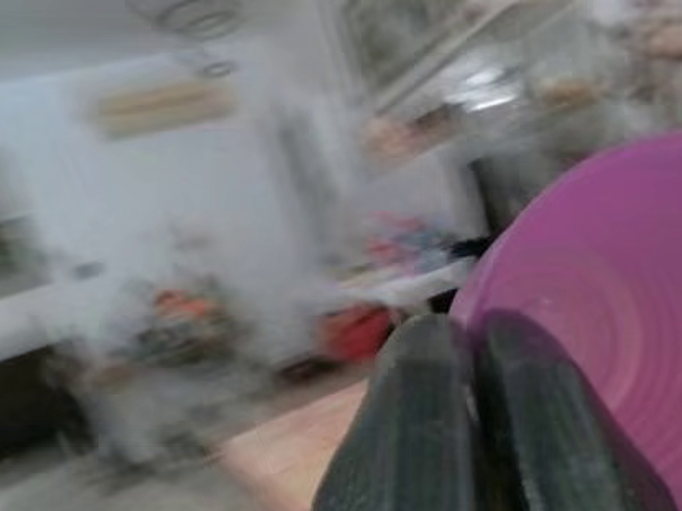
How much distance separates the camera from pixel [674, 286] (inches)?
5
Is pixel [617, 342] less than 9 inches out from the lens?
yes
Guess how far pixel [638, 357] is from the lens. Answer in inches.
5
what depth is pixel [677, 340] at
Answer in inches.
5
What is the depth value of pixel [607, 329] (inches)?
5
